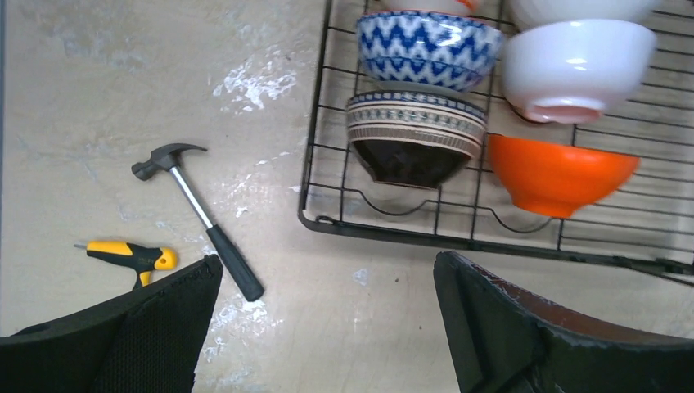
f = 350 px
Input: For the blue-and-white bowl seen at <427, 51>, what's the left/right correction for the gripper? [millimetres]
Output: 58 millimetres to the right
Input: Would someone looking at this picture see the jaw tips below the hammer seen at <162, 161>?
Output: yes
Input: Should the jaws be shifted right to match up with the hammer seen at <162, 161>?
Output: no
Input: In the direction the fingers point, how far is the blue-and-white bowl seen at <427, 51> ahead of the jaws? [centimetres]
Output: 14.9 centimetres
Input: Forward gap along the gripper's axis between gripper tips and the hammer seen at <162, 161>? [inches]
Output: 6.2 inches
